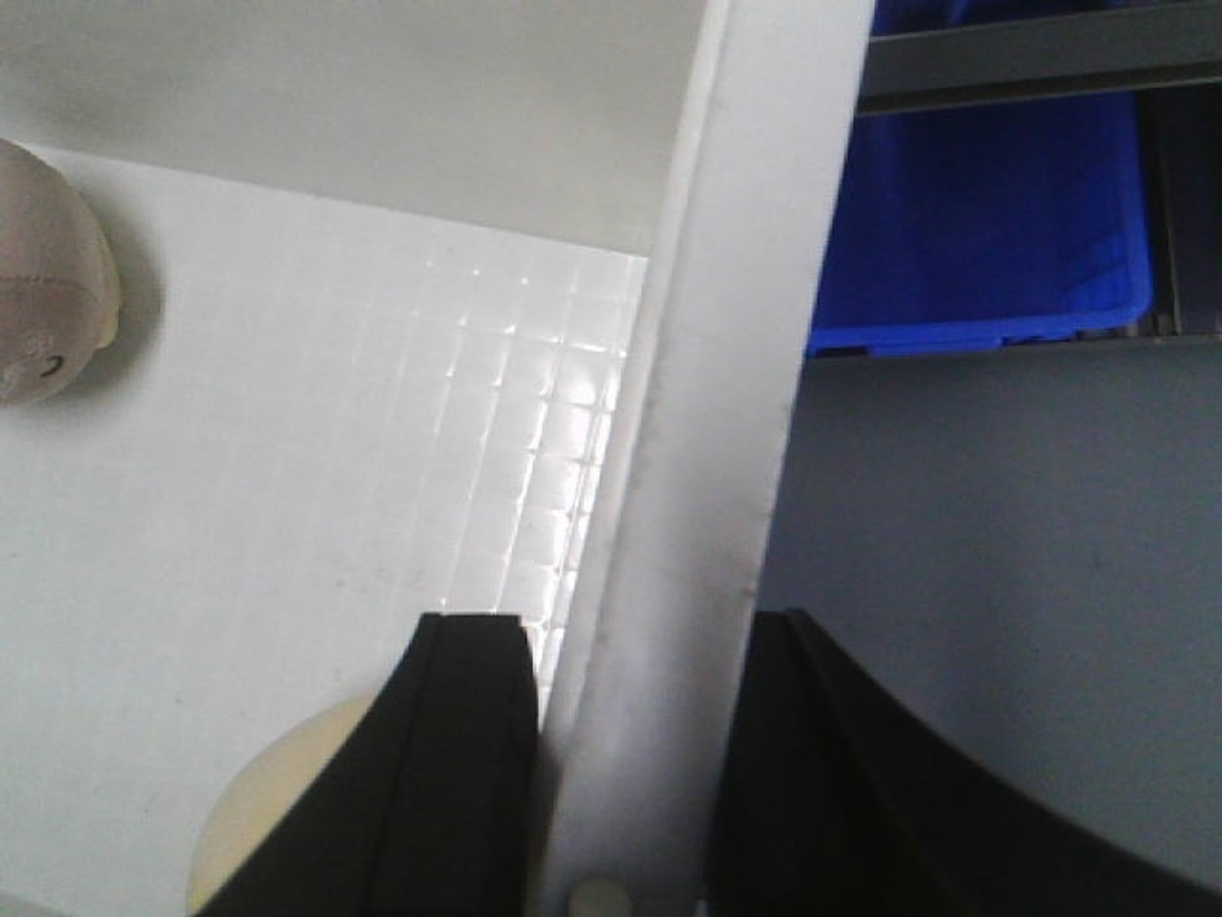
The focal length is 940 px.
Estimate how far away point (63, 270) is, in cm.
29.8
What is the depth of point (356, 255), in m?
0.341
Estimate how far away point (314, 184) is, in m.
0.333
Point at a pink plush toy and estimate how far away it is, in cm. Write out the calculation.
Position in the image: (58, 266)
Opposite edges: (60, 174), (60, 388)
Span in the image = 388 − 174 = 214 px
True span ≈ 7.1 cm
Depth = focal length × true span / span in the image = 940 × 7.1 / 214 = 31.2 cm
